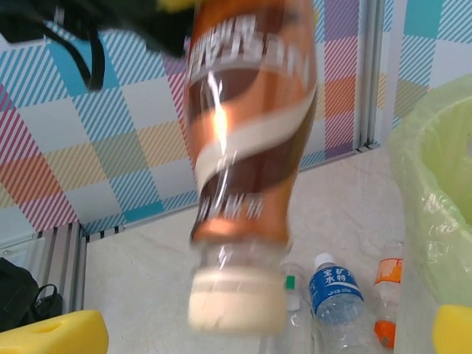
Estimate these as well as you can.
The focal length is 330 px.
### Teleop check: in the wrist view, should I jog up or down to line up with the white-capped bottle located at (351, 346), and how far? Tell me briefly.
Looks like 270 mm down.

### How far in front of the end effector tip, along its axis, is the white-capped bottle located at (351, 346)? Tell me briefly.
219 mm.

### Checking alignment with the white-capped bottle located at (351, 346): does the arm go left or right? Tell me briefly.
Right, that's it.

